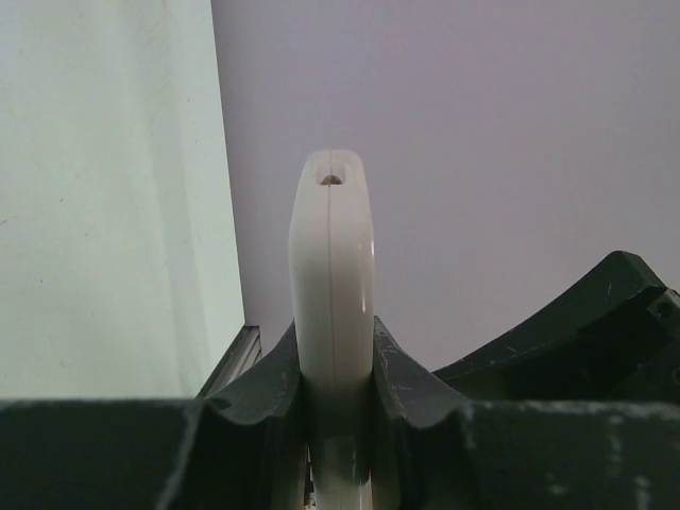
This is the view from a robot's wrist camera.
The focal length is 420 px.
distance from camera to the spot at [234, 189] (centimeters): 72
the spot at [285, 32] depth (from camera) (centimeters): 67
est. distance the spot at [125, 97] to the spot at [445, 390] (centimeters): 37
